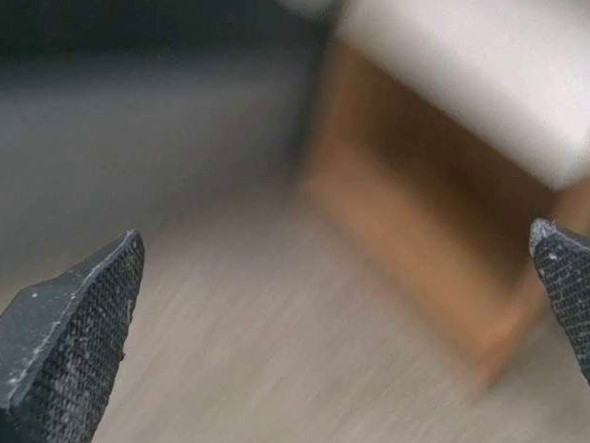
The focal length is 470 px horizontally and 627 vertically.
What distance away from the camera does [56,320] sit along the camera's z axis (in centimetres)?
8.5

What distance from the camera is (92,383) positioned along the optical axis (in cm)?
9.3

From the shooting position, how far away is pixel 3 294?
0.352 m

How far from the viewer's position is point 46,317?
8.6cm

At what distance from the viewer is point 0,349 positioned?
8.0 centimetres

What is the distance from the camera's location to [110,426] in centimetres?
30.7
